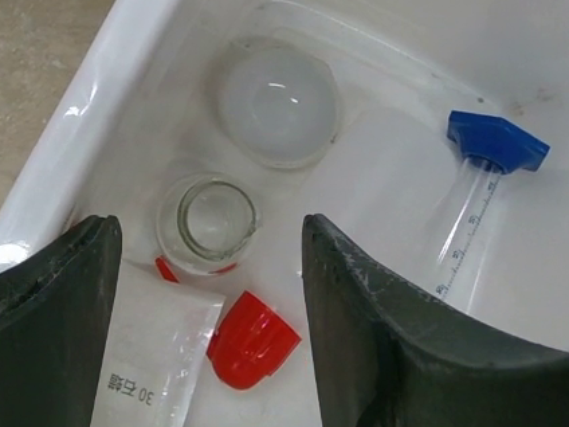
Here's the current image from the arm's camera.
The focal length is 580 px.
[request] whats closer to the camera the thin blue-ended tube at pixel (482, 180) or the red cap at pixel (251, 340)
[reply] the red cap
